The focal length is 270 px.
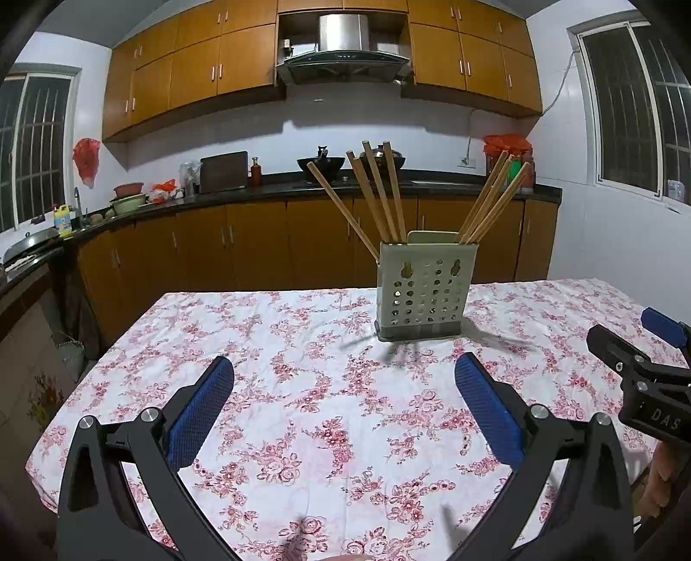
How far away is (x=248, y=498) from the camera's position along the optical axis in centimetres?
15.7

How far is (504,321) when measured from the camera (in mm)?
404

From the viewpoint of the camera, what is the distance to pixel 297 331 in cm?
40.0

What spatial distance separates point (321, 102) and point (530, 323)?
2022mm

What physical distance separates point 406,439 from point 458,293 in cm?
21.6

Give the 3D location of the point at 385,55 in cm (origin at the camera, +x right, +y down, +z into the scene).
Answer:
(25.0, -140.0, 120.0)

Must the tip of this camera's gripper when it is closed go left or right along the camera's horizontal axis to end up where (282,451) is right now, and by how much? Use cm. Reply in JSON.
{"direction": "left", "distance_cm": 5.8}

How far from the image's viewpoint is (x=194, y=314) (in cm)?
44.3

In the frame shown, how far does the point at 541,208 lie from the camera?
1.486m

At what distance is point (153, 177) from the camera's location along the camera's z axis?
182.2cm

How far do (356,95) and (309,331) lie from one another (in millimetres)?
1986

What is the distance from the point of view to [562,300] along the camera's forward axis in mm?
455

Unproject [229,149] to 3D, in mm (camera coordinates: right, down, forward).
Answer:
(-922, -1045, 1810)

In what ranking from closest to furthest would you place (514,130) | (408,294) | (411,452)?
(411,452)
(408,294)
(514,130)

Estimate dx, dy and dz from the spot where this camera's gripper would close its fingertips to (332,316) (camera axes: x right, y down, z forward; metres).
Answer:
(-0.020, 0.025, 0.312)

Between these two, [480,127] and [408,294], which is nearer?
[408,294]

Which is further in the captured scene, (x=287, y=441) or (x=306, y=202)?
(x=306, y=202)

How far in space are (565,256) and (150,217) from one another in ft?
9.749

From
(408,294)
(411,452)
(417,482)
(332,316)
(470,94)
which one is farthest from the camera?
(470,94)

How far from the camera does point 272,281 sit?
1644 millimetres

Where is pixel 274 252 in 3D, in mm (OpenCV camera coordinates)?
(-424, -168, 1568)

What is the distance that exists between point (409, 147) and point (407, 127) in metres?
0.170

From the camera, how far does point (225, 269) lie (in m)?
1.600

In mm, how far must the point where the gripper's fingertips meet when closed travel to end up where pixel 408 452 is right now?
158

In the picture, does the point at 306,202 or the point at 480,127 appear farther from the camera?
the point at 480,127

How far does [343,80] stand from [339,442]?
7.148 feet

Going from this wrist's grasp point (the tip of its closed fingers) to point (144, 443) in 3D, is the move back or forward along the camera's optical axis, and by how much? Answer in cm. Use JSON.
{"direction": "back", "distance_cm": 8.1}
